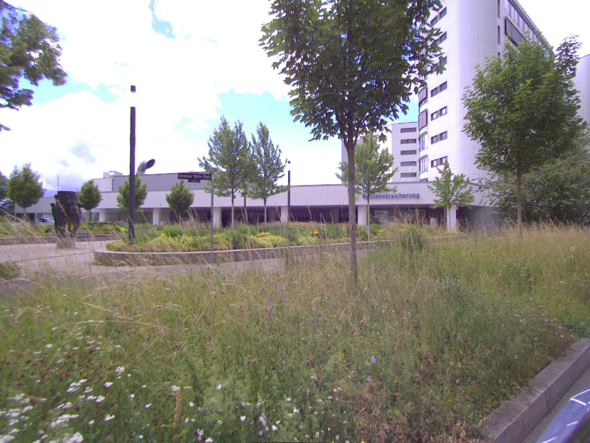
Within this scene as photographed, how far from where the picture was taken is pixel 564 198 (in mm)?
17395

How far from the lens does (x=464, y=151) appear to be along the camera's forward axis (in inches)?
1818

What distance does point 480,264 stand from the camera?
727 centimetres

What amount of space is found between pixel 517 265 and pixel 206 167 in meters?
16.3

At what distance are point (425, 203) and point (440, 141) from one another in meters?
12.7

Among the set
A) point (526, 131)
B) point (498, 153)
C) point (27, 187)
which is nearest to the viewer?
point (526, 131)

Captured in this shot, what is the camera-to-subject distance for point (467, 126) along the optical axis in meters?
12.4

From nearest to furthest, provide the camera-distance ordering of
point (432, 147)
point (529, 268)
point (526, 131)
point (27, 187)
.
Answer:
point (529, 268) < point (526, 131) < point (27, 187) < point (432, 147)

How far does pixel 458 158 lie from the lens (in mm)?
47038

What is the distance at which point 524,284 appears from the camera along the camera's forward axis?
6.30 metres

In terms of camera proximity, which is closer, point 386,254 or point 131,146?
point 386,254

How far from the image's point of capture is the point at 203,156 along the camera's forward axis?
65.6 ft

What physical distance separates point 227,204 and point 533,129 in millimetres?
40396

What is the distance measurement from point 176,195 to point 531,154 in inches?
1443

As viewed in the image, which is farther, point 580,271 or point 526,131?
point 526,131

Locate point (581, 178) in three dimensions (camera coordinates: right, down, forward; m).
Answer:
(12.94, -1.85, 16.79)

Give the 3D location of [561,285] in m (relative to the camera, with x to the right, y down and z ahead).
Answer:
(4.22, 0.98, 5.91)

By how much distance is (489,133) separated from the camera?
12.1 metres

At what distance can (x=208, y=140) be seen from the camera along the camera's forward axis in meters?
21.4

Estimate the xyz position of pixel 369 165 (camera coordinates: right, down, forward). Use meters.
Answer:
(4.31, -3.12, 21.41)

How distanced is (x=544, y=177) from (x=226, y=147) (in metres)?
15.7

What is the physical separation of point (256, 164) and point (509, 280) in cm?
1611

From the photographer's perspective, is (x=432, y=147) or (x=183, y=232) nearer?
(x=183, y=232)
